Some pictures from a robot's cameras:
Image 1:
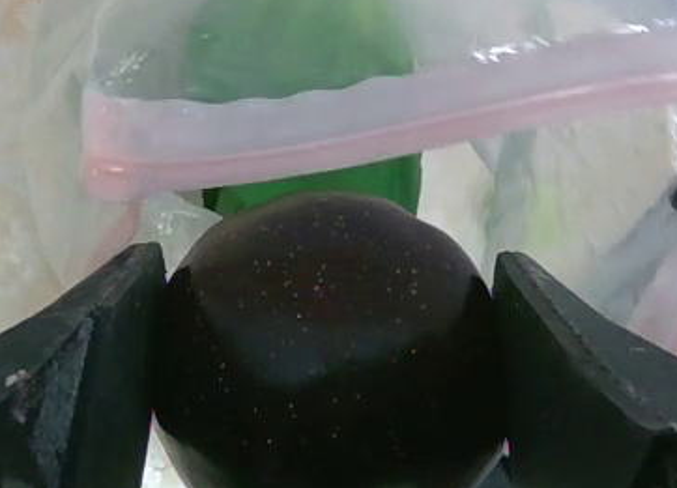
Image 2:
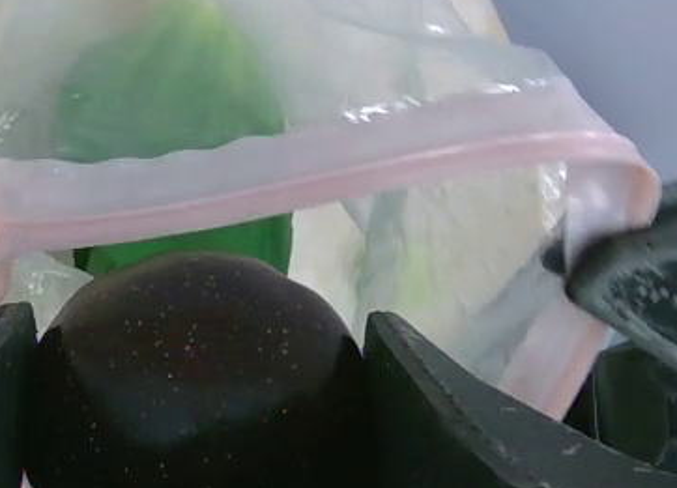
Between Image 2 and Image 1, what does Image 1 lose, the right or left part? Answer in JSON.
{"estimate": "right"}
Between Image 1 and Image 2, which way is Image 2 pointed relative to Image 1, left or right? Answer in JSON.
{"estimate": "right"}
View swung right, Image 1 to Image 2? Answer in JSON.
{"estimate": "yes"}
